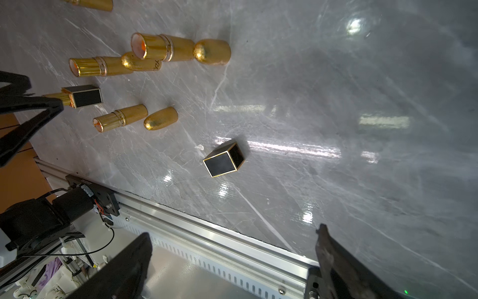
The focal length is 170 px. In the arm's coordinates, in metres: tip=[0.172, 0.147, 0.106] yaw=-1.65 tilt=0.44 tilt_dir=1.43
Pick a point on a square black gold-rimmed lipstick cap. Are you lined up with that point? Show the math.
Square black gold-rimmed lipstick cap: pixel (223, 162)
Going straight down, the gripper lands at: (275, 160)
Offset right in the picture ≈ -0.050 m
Offset up in the picture ≈ -0.003 m
Picture right, in the arm's axes = (cos(yaw), sin(yaw)) = (cos(-1.65), sin(-1.65)) = (-0.079, -0.997)
Picture up, in the arm's axes = (-sin(yaw), cos(yaw)) = (0.997, -0.079)
Move = offset right * picture right + offset up * picture up = -0.050 * (-0.079, -0.997) + (-0.003) * (0.997, -0.079) = (0.001, 0.050) m
Target = tip + move = (0.172, 0.147) + (0.001, 0.050) = (0.173, 0.197) m
Length of the move = sqrt(0.001^2 + 0.050^2) = 0.050 m
Lined up (within 0.02 m)? 0.050 >= 0.02, so no
